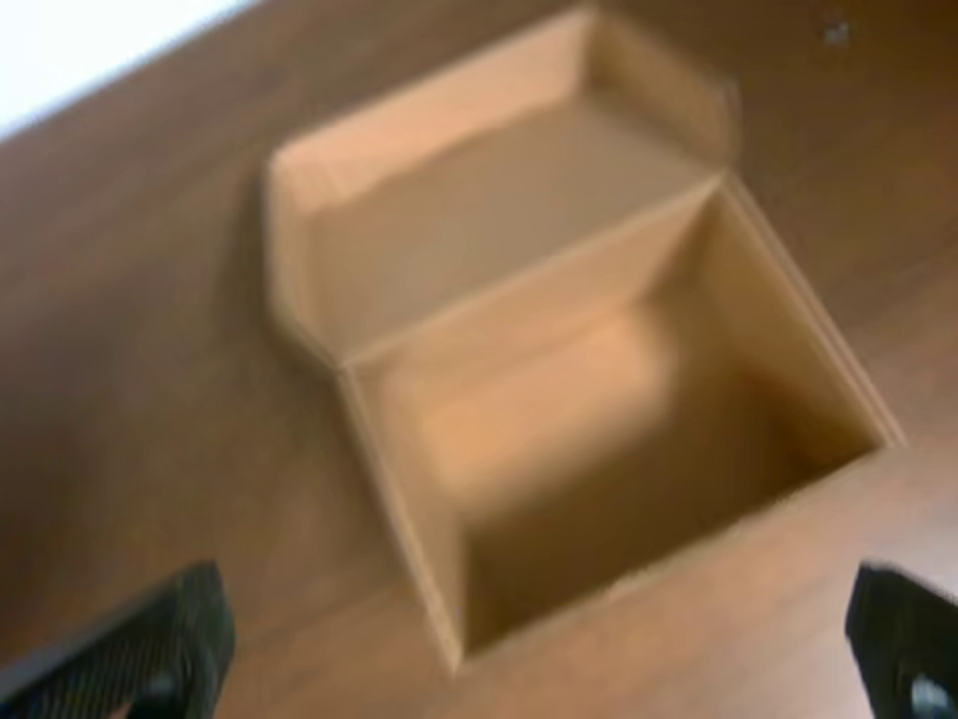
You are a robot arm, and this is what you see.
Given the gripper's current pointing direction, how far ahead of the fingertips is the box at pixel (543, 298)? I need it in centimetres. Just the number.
23.2
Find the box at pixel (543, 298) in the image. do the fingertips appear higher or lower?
lower
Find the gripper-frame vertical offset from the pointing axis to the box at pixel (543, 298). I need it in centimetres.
3.6 down
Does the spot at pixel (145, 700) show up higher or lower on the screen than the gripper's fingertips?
lower
